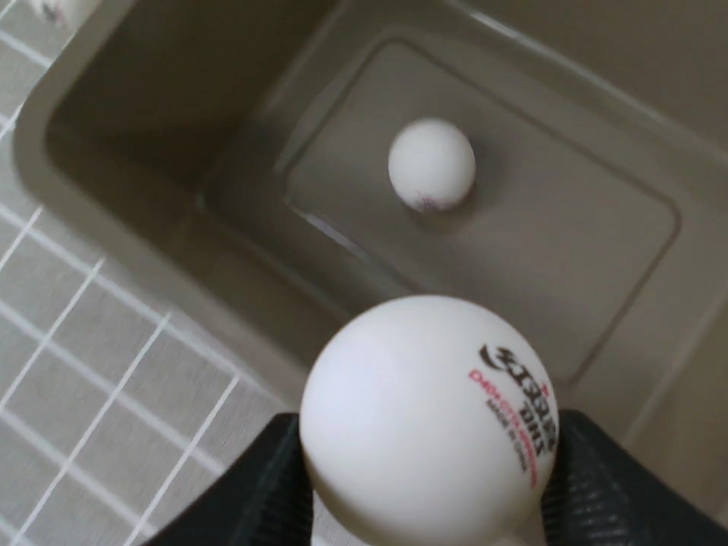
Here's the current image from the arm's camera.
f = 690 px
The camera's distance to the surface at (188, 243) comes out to 30.8 centimeters.
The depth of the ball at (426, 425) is 9.3 centimeters.
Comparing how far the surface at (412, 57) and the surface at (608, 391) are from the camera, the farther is the surface at (412, 57).
